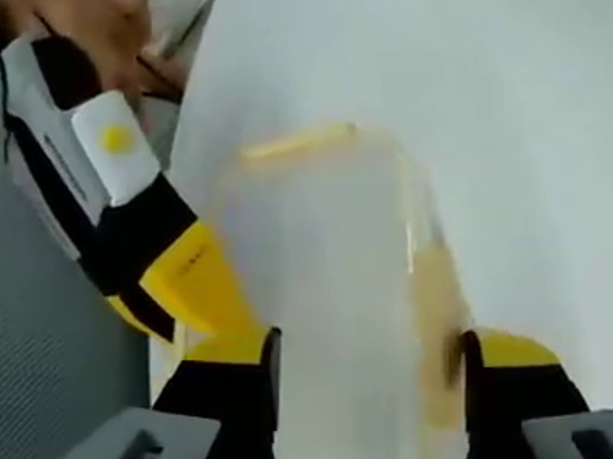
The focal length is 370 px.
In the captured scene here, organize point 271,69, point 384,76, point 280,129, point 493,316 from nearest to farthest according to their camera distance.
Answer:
point 493,316 → point 384,76 → point 280,129 → point 271,69

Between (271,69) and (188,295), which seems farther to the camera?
(271,69)

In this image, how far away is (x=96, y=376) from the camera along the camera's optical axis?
26.5cm

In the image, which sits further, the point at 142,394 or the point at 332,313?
the point at 142,394

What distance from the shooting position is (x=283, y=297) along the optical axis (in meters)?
0.227

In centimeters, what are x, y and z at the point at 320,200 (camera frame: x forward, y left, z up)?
(23.6, -0.9, 1.8)

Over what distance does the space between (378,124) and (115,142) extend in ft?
0.589

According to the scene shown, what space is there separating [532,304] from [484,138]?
100mm

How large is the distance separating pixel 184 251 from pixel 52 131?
2.14 inches

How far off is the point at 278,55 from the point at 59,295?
28.6 centimetres

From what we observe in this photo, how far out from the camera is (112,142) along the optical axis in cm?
9.2

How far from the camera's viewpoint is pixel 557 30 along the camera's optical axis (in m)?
0.189

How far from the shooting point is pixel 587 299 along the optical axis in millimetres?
143

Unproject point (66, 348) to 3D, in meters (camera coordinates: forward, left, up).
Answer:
(0.254, 0.201, -0.106)

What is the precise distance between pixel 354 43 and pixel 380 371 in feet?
0.788

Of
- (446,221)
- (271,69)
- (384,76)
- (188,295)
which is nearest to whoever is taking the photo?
(188,295)

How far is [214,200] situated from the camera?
283 millimetres

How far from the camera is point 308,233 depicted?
233 millimetres

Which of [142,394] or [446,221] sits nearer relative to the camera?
[446,221]

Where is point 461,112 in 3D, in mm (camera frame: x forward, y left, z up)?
(208, -95, 71)

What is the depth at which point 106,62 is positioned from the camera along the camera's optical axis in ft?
0.348

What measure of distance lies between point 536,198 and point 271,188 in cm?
17.1

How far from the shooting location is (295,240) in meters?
0.235
